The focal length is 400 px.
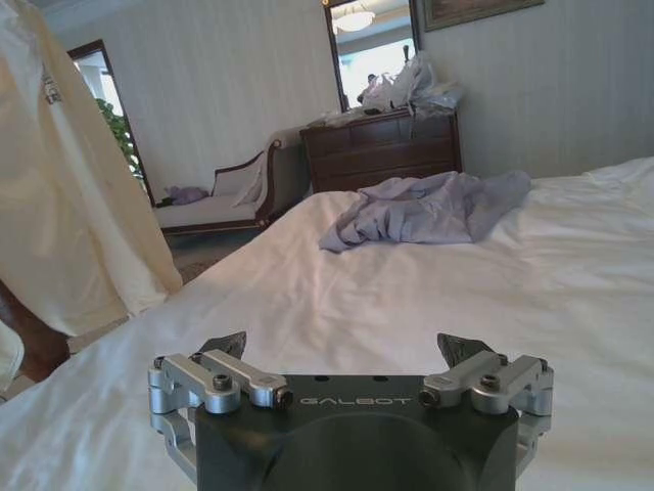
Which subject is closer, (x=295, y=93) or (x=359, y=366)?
(x=359, y=366)

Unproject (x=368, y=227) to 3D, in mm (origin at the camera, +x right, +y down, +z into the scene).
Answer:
(113, -50, 988)

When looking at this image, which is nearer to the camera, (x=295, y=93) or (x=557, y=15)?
(x=557, y=15)

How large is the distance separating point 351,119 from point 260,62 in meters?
1.146

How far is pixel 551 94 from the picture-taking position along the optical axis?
2.854m

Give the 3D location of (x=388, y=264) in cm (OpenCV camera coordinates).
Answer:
(14.1, 3.5, 85.4)

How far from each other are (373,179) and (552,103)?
139.2 centimetres

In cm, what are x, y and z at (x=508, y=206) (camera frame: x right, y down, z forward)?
(50.3, -11.3, 107.9)

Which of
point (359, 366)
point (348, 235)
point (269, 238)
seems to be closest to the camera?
point (359, 366)

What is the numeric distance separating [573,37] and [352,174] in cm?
176.1

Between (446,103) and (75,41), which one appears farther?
(75,41)

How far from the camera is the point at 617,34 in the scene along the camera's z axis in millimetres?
2618

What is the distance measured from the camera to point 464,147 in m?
3.179

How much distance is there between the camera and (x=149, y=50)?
3.820m

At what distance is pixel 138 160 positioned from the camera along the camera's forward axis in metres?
4.316

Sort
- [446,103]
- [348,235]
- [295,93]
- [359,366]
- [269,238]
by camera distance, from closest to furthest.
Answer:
[359,366] → [348,235] → [269,238] → [446,103] → [295,93]

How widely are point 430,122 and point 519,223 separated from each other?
1.970m

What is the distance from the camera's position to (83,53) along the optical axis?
4079 millimetres

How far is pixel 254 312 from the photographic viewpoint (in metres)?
0.746

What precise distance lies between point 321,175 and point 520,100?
1577 mm

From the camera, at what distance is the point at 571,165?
2.956 m

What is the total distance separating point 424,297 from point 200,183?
3.855 metres

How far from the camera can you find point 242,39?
136.85 inches
